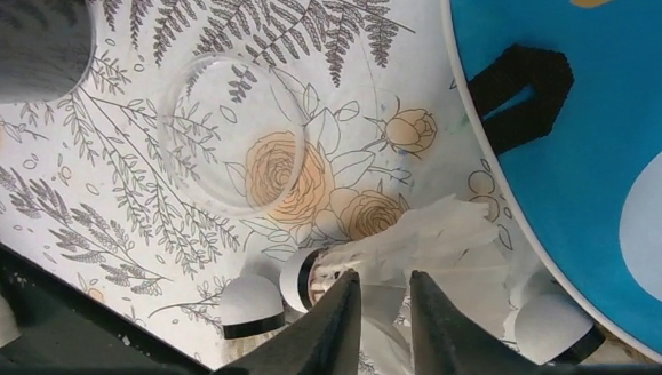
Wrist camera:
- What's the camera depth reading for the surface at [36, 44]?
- About 8.3 inches.
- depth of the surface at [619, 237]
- It's about 5.5 inches away.
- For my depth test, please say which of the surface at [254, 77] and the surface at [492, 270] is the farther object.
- The surface at [254, 77], by depth.
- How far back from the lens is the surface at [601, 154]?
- Somewhere near 5.4 inches.
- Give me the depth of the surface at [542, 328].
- About 6.2 inches.
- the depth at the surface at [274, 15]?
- Maybe 7.6 inches.
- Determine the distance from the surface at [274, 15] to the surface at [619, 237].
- Close to 5.6 inches.
